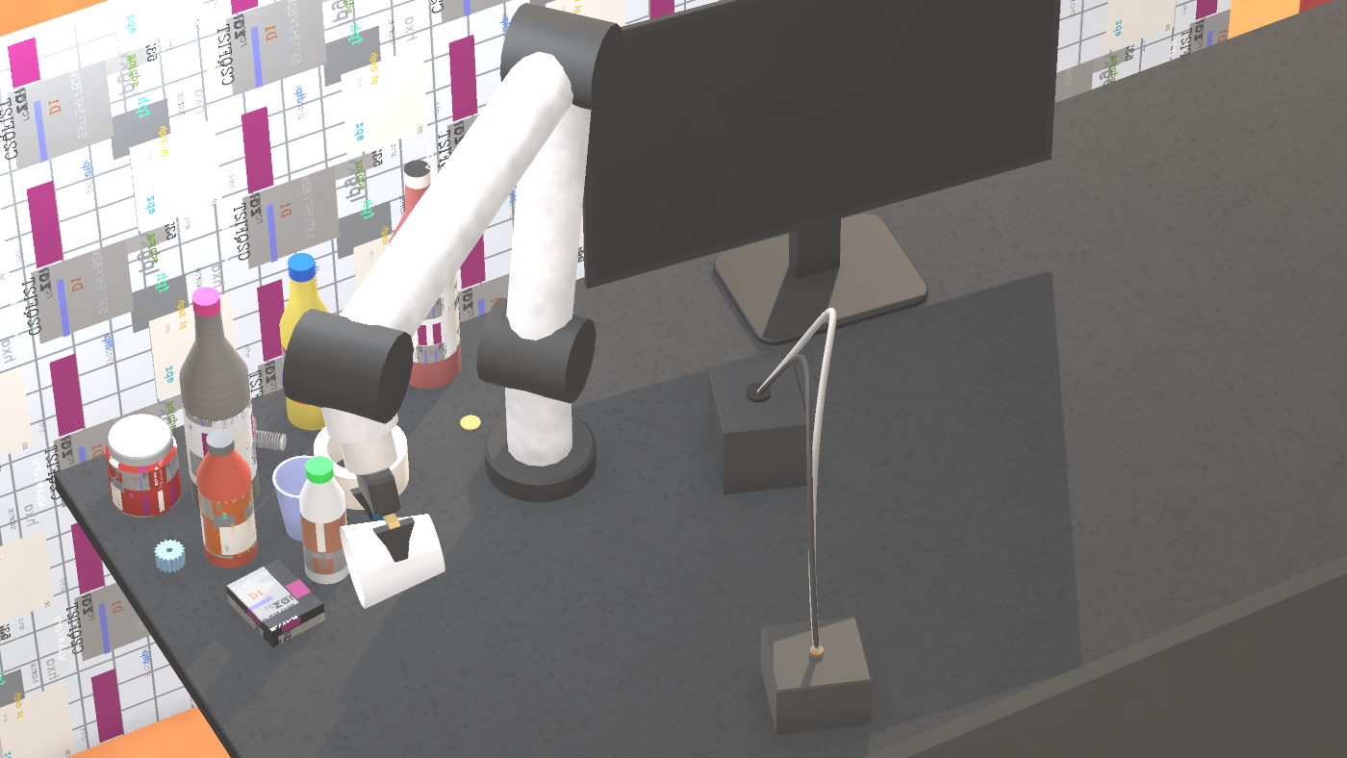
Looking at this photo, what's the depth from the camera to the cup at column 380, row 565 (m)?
It's roughly 4.97 metres from the lens.

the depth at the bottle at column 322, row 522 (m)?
I'd estimate 5.26 metres.

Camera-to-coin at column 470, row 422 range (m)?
5.51 metres from the camera.

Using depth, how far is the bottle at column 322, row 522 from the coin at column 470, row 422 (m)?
~0.31 metres

